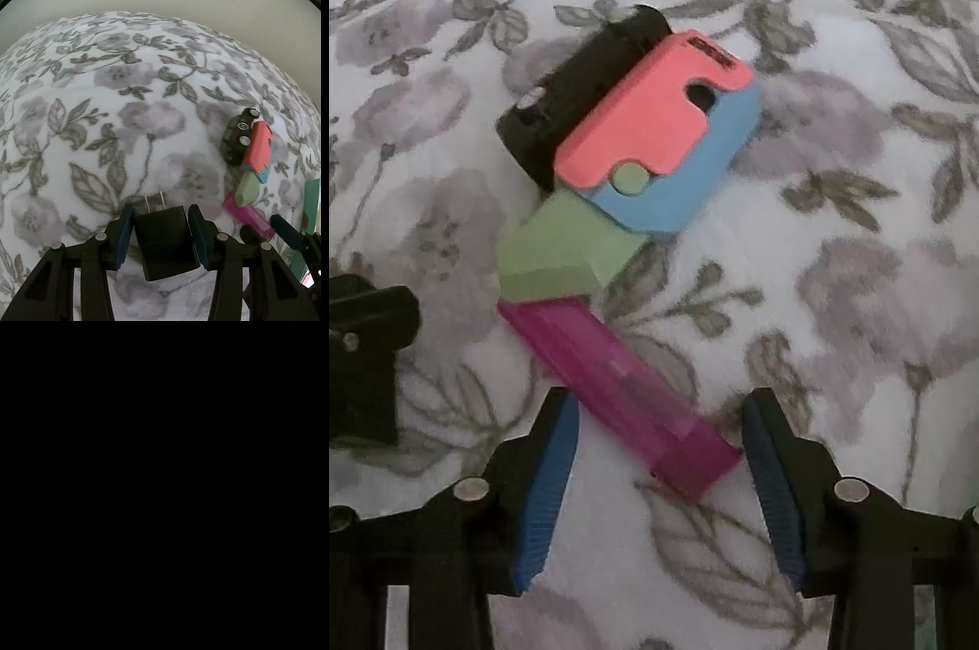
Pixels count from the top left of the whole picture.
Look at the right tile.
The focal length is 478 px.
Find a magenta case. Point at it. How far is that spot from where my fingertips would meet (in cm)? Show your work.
Where the fingertips would meet: at (659, 404), depth ≈ 12.9 cm
Magenta case: at (624, 395), depth ≈ 12.2 cm
Ahead = object depth − fingertip depth = 12.2 − 12.9 = -0.7 cm
Right of the fingertips ≈ -0.9 cm
Down from the fingertips ≈ -0.5 cm
Total distance = √(ahead² + right² + down²) = √((-0.7)² + (-0.9)² + (-0.5)²) = 1.2 cm
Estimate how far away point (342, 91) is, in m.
0.200
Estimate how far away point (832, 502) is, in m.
0.071
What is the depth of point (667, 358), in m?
0.134
